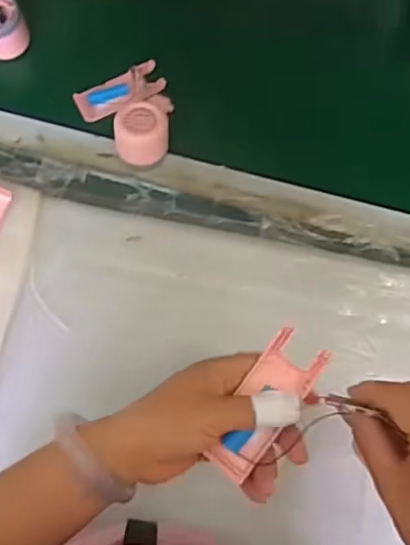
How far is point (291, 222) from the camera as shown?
614 mm

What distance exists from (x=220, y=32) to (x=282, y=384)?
728mm

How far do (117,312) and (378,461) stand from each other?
0.325 metres

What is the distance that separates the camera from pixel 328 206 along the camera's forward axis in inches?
24.04

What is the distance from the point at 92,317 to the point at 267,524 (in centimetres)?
26.3

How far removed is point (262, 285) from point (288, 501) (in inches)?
8.30

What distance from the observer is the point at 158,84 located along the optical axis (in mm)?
651

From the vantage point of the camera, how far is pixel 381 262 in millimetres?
609

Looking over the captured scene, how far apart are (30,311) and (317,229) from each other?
0.321 metres

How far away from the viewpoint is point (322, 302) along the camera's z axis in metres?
0.592

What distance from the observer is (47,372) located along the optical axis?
57.4cm

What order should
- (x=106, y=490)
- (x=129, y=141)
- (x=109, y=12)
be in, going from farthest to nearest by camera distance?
(x=109, y=12), (x=129, y=141), (x=106, y=490)

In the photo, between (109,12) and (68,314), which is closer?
(68,314)

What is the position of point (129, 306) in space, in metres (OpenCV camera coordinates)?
(-0.082, 0.037, 0.597)

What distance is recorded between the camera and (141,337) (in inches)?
23.43

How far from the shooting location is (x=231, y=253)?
608 millimetres

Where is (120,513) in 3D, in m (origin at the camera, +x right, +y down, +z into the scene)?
(-0.072, 0.204, 0.474)

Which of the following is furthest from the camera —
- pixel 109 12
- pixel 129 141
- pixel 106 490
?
pixel 109 12

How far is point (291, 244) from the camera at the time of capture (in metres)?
0.612

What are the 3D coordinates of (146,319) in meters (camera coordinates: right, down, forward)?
(-0.063, 0.050, 0.597)

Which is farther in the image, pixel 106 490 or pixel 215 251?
pixel 215 251

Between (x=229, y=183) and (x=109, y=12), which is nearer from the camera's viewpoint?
(x=229, y=183)

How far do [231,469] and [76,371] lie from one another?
258 millimetres
